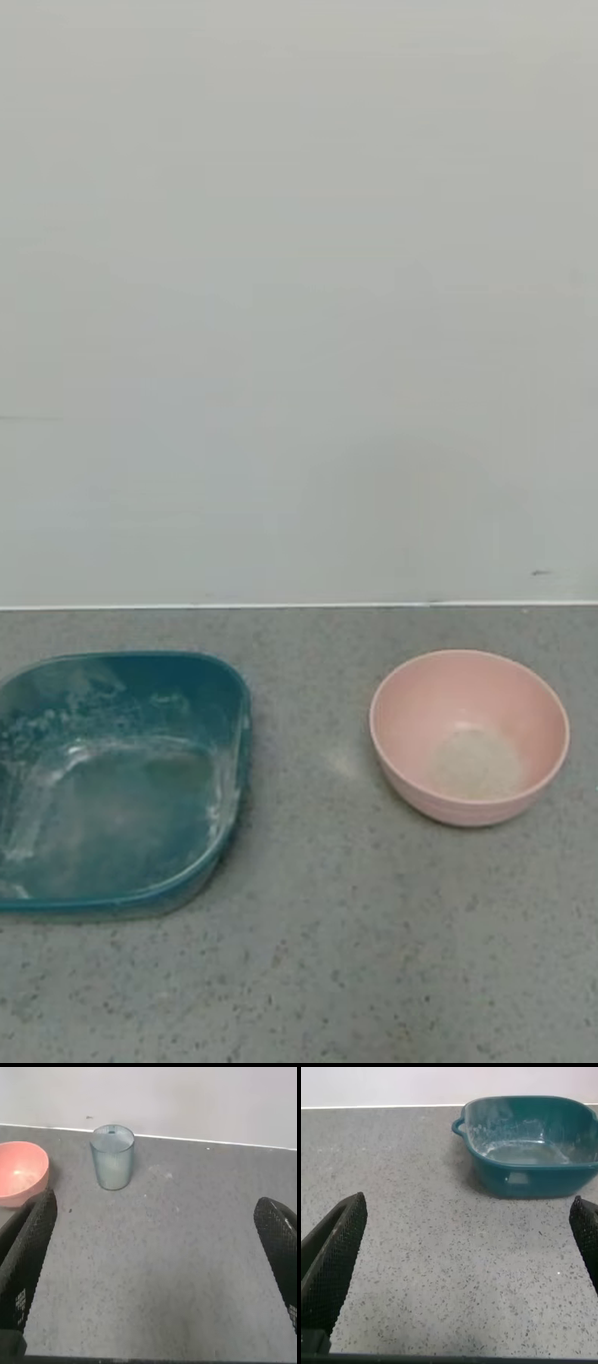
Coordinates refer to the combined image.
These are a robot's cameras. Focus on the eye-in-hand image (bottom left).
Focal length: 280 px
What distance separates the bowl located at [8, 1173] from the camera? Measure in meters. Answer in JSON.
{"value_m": 0.564}

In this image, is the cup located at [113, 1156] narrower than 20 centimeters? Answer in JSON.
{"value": true}

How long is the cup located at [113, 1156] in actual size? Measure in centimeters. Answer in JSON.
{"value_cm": 13.0}

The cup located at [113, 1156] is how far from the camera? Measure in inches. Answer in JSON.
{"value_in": 19.4}

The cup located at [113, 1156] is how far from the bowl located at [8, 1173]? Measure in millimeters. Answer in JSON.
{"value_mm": 234}

